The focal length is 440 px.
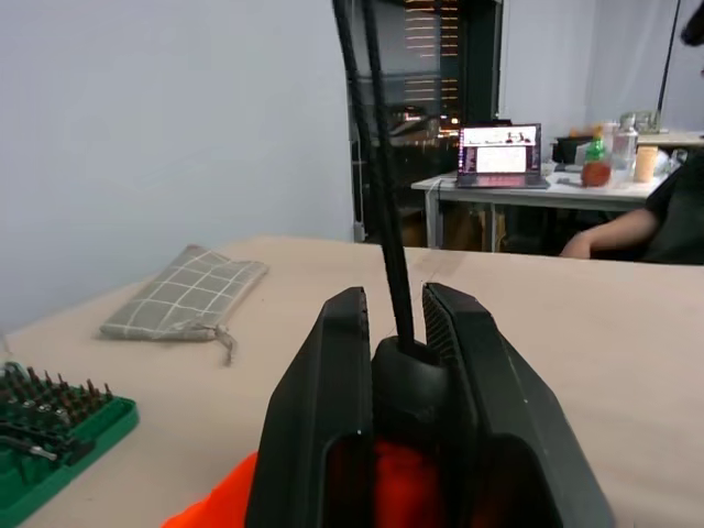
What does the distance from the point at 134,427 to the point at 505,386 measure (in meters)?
0.325

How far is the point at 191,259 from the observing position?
571mm

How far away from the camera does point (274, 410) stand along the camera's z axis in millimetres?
66

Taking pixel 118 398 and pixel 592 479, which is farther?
pixel 118 398

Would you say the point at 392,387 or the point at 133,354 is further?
the point at 133,354

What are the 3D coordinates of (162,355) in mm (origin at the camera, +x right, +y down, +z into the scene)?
(-180, 84, 412)

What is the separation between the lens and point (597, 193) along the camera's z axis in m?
1.215

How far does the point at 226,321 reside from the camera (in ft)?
1.530

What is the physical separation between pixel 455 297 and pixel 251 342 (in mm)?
357

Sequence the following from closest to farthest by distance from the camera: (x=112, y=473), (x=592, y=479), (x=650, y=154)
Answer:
1. (x=592, y=479)
2. (x=112, y=473)
3. (x=650, y=154)

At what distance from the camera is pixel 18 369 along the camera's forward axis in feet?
1.168

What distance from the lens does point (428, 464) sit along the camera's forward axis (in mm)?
73

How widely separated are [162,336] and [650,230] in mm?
1087

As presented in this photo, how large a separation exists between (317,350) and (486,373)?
27 millimetres

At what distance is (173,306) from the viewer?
47.4 centimetres

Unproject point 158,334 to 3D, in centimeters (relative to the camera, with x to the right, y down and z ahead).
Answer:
(-19.7, 7.0, 44.4)

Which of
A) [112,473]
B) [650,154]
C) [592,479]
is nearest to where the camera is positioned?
[592,479]

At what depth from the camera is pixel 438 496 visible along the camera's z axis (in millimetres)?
71

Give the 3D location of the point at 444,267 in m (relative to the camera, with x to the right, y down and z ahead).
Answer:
(0.127, 0.001, 0.595)

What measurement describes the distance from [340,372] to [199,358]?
369mm

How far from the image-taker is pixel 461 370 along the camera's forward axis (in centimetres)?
6.9

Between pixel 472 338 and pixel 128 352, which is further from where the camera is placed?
pixel 128 352
